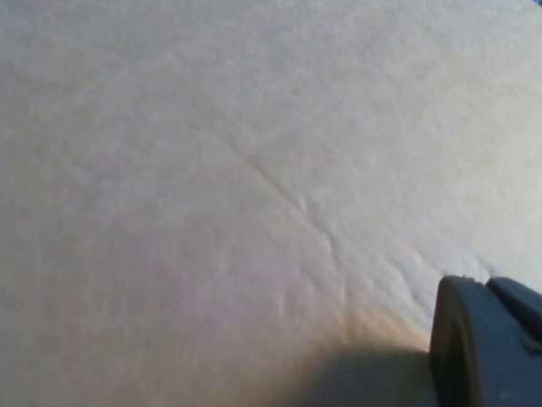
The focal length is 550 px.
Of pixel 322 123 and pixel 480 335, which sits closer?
pixel 480 335

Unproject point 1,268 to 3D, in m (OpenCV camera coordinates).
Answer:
(-0.054, 0.013, 0.111)

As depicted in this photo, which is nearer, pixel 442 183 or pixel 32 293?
pixel 32 293

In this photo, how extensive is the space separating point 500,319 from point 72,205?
89 millimetres

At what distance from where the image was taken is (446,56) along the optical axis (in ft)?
0.638

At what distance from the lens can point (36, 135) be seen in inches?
5.07

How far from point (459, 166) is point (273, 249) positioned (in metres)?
0.069

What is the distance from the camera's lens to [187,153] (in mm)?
139

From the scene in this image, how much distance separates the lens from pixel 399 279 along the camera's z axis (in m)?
0.139

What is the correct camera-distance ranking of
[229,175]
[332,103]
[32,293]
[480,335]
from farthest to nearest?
1. [332,103]
2. [229,175]
3. [32,293]
4. [480,335]

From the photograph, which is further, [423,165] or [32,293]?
[423,165]

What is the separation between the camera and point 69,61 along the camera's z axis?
0.471 ft

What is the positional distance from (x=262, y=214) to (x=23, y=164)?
55 mm

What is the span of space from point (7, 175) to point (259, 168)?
0.058 m

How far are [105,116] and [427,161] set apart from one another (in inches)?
3.59

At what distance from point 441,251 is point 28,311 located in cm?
10.1

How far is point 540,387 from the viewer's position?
71 mm

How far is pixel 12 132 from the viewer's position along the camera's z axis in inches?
5.00

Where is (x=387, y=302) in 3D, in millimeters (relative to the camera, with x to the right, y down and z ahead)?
(28, 24, 134)

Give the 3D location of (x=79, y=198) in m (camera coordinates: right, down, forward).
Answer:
(-0.042, -0.001, 0.124)

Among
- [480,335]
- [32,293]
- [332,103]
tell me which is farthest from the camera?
[332,103]

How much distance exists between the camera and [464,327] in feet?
0.299

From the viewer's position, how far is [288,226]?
13.7cm
